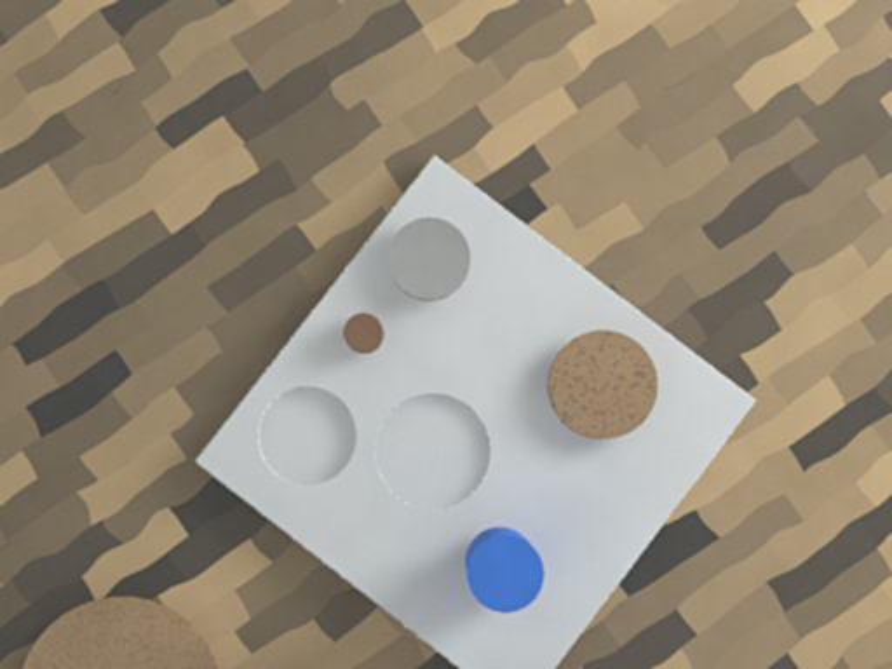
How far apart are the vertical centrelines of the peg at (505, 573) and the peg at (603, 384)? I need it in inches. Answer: 4
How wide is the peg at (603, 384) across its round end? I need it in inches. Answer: 2
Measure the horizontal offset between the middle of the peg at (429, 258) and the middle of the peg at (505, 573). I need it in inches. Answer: 5
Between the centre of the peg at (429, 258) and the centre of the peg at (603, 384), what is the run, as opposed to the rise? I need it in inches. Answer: 4
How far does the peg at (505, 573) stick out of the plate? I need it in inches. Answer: 2
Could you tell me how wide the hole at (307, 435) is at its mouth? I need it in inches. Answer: 2
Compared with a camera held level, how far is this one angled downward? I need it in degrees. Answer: 86
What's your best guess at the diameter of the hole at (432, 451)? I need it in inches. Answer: 2
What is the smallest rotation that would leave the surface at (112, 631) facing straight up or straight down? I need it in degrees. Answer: 0
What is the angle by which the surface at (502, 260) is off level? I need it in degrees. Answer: 0
